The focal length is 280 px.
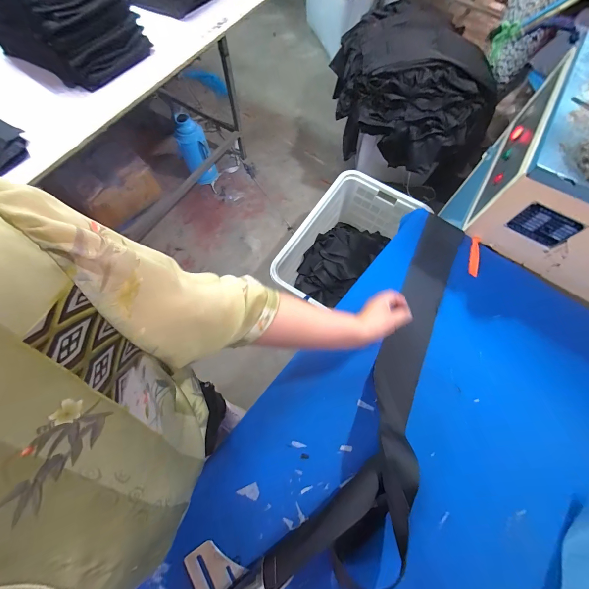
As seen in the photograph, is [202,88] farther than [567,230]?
Yes

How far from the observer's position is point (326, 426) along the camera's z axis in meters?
0.540

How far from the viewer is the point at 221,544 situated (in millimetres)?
470

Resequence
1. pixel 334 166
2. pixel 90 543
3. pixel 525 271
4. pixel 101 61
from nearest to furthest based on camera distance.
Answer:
pixel 90 543 < pixel 525 271 < pixel 101 61 < pixel 334 166

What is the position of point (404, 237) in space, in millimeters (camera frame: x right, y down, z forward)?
(277, -145, 709)

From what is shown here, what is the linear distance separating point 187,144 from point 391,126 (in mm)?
1007

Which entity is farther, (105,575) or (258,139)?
(258,139)

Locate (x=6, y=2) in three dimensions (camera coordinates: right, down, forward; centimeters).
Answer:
(-68.9, -69.7, 67.0)

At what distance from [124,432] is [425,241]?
2.305ft

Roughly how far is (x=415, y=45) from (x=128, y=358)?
1622 millimetres

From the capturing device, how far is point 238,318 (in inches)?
13.94

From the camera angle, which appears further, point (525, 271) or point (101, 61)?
point (101, 61)

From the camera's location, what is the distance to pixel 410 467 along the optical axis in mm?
469

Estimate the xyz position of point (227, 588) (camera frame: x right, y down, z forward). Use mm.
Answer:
(-105, 465, 444)

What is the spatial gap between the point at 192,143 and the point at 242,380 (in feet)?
4.054

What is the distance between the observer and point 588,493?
0.489 m

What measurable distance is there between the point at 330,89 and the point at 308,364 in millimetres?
2084

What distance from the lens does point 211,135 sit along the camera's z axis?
6.307ft

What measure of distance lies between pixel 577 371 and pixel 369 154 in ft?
4.359

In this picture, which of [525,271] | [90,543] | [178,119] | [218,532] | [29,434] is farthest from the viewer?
[178,119]

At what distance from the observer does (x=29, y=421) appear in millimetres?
155

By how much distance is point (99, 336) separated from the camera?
179 millimetres

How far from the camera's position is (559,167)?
1.604 ft
